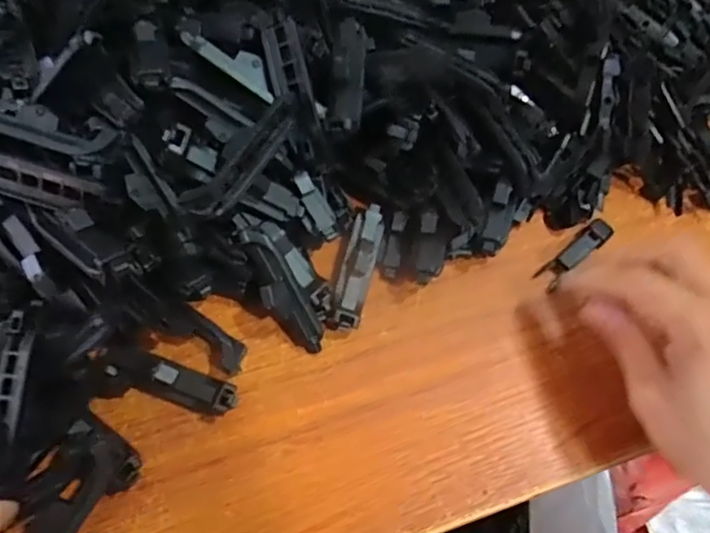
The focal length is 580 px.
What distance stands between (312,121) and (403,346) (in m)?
0.128

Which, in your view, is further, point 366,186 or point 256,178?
point 366,186

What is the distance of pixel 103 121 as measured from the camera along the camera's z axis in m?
0.268

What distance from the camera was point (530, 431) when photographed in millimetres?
292

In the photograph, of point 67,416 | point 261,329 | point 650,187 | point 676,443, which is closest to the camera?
point 676,443

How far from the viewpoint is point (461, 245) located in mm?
324

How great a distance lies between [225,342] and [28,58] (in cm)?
16.7

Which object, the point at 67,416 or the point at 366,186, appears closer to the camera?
the point at 67,416

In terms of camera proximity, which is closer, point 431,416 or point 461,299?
point 431,416

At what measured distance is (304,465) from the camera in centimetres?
28.2

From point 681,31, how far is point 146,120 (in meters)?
0.322

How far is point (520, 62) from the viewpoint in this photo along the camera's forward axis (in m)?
0.337

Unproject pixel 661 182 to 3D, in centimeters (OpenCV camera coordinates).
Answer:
(18.8, -5.1, 35.2)

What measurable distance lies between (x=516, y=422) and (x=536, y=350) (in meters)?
0.043

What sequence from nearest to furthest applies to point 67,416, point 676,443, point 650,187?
point 676,443, point 67,416, point 650,187

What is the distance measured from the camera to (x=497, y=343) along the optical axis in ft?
1.040

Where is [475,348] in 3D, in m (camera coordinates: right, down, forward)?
(0.066, 0.045, 0.315)

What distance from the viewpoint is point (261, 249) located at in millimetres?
287

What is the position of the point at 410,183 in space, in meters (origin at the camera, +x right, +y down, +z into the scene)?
(0.031, -0.047, 0.324)

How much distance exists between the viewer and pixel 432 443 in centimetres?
29.0

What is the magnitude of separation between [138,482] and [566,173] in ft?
0.936

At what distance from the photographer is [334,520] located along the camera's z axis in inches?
10.73

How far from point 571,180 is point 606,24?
0.098m
